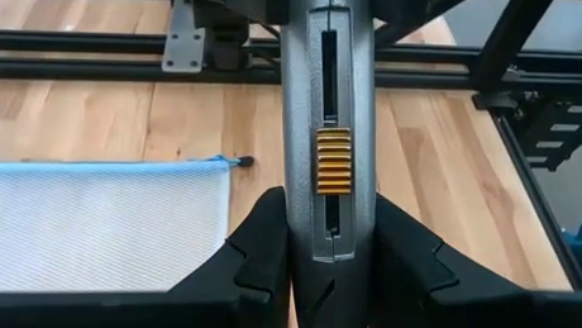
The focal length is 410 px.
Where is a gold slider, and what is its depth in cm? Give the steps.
Position in the image: (330, 162)
Opposite edges: (334, 128), (334, 194)
Size in pixels = 194 - 128 = 66 px
Physical size ≈ 1.3 cm
Distance = focal length × physical size / size in pixels = 410 × 1.3 / 66 = 8.1 cm
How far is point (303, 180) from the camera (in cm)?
8.1
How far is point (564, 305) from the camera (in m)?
0.034
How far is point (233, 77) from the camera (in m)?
0.554
